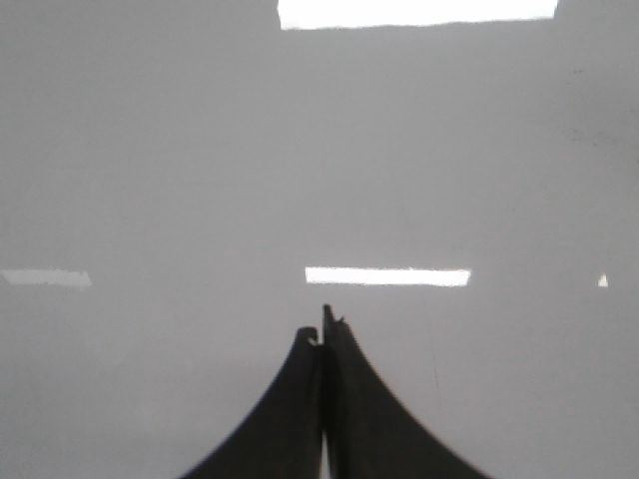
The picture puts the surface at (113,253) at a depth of 15 inches.
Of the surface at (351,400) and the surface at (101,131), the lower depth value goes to the surface at (351,400).
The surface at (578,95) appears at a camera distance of 16 inches.
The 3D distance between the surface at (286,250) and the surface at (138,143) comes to 6 inches.
